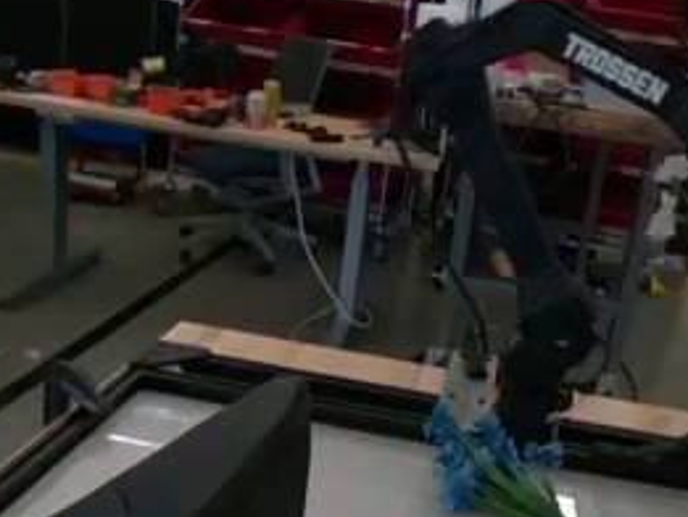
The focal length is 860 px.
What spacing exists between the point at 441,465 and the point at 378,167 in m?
2.596

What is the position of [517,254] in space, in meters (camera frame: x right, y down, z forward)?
(0.154, -0.004, 0.738)

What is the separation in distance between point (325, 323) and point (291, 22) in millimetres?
1323

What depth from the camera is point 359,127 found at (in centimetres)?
317.0

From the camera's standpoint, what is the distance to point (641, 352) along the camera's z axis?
3.309m

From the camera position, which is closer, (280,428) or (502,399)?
(280,428)

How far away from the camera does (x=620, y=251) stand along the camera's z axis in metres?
3.452

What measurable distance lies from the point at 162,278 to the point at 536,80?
1777 mm

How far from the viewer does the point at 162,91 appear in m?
3.197

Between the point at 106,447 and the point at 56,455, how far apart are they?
0.041m

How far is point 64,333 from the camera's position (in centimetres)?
308.6

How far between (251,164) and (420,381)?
295.9 centimetres

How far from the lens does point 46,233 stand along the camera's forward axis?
410.2 centimetres

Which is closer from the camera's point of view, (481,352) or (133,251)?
(481,352)

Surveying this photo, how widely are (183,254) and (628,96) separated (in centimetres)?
353.1

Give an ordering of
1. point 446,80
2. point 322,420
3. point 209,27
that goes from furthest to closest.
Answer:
1. point 209,27
2. point 322,420
3. point 446,80

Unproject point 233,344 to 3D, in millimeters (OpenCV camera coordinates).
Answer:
(-117, 93, 946)

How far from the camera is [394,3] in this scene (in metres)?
3.593

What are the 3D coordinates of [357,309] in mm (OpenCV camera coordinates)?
(61, 204, 3404)

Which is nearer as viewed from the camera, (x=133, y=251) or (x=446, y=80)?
(x=446, y=80)

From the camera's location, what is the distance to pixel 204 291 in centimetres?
361.4

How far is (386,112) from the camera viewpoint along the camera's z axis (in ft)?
12.078

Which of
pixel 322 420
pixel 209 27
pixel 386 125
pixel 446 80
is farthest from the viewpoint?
pixel 209 27
